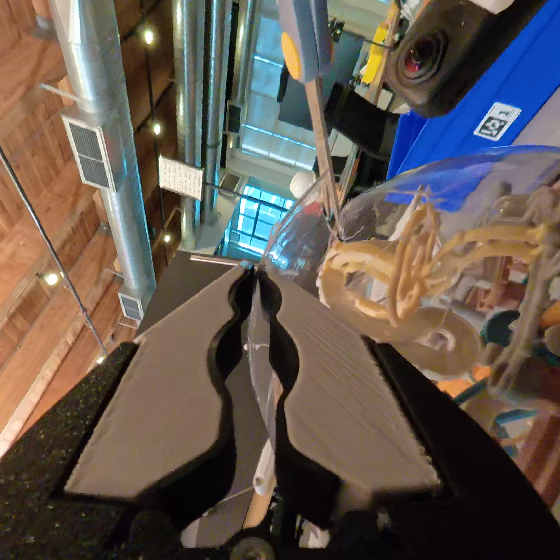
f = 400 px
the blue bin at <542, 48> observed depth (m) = 0.415
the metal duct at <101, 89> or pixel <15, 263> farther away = pixel <15, 263>
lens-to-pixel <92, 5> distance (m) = 2.594
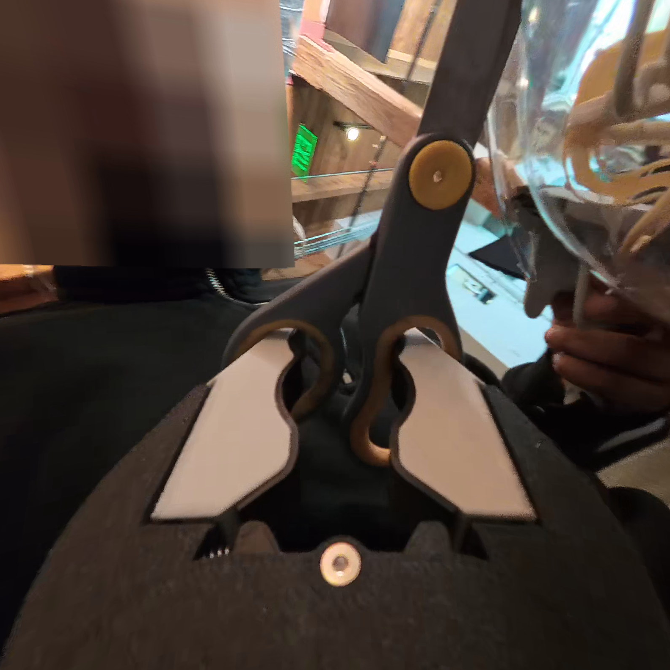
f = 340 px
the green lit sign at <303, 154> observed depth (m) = 2.864
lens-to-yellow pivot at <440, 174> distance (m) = 0.092
